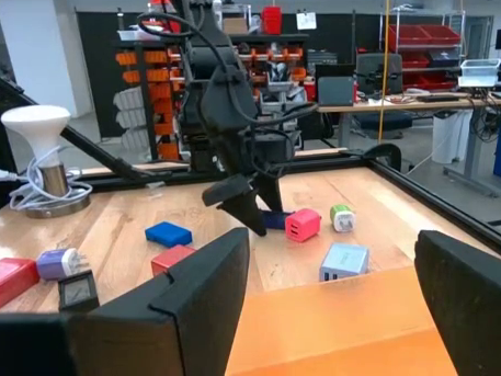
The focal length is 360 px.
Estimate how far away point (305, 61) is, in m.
2.431
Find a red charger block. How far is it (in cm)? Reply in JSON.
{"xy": [3, 281], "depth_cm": 37.0}
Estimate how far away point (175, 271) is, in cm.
7.5
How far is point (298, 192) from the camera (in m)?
0.669
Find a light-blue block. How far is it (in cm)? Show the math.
Position in the image: (344, 264)
Edges: (322, 261), (367, 261)
Size in pixels = 367 - 322 = 45 px
Actual size: about 5.0 cm
Distance = focal length * actual size / size in pixels = 360 * 5.0 / 45 = 40.0 cm
